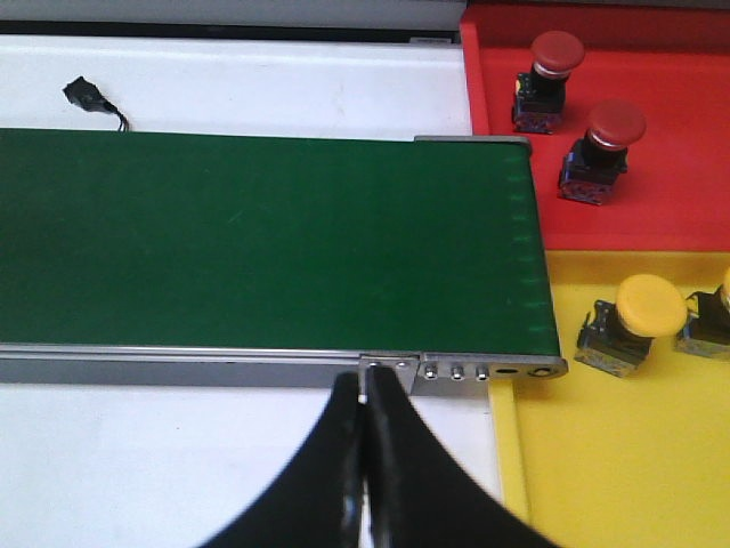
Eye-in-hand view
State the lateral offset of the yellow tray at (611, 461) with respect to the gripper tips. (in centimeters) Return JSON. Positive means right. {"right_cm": 14.7}
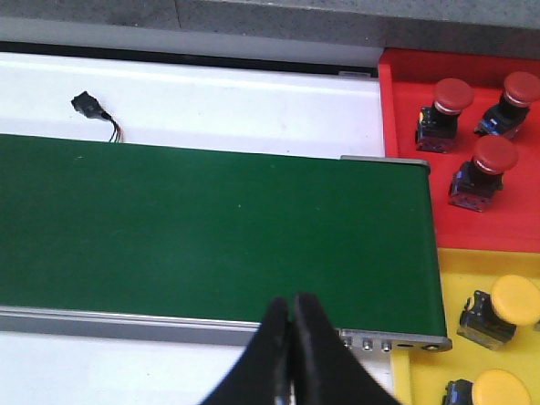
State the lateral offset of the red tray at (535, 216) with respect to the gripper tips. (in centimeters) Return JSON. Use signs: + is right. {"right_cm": 24.2}
